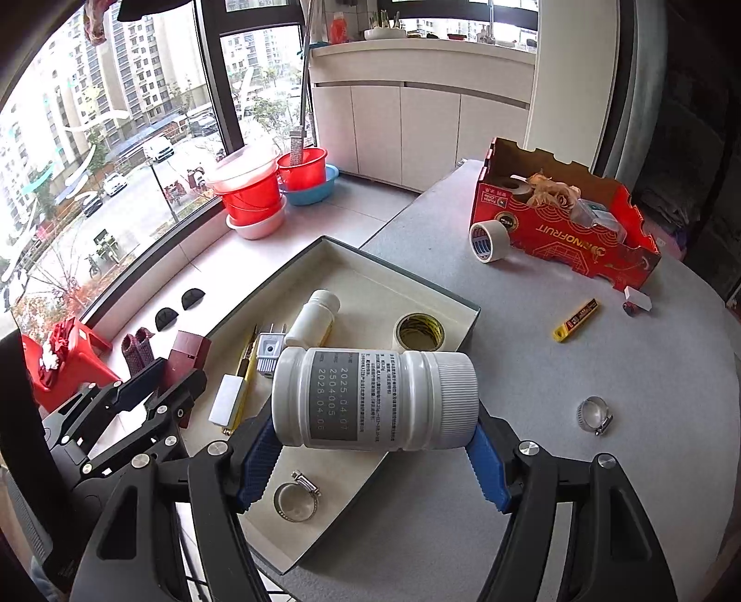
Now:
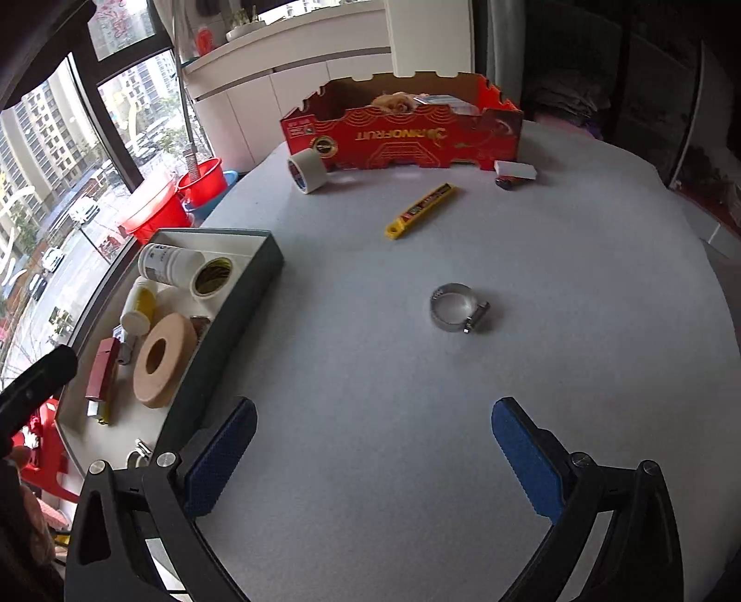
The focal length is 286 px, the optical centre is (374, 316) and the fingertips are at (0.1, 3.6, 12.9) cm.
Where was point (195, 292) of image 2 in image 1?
[399, 341]
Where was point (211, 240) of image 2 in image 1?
[413, 287]
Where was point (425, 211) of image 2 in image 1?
[580, 323]
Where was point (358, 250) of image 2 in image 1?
[532, 343]
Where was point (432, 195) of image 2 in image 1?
[585, 308]
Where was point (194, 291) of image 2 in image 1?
[397, 339]
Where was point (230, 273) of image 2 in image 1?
[441, 336]
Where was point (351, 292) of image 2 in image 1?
[528, 382]
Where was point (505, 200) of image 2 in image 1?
[627, 324]
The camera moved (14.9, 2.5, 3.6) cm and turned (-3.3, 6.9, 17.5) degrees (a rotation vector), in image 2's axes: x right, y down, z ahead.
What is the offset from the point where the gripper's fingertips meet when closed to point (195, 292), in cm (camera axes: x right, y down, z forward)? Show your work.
In image 1: (399, 341)
Lens distortion: too large to triangulate
Estimated depth ≈ 20.8 cm
Right of the camera ≈ -15.1 cm
Down from the camera ≈ -2.0 cm
From the fingertips = (right, down, depth) - fingertips = (-15.1, -2.0, 20.8) - (0.1, 3.6, 12.9) = (-15.2, -5.6, 7.9) cm
If I closed now, would that point be between the fingertips? no
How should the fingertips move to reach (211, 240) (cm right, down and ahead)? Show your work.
In image 1: (413, 287)
Lens distortion: too large to triangulate
Estimated depth ≈ 26.6 cm
Right of the camera ≈ -17.6 cm
Down from the camera ≈ -8.3 cm
From the fingertips = (right, down, depth) - fingertips = (-17.6, -8.3, 26.6) - (0.1, 3.6, 12.9) = (-17.7, -11.9, 13.7) cm
If I closed now, would that point be between the fingertips? no
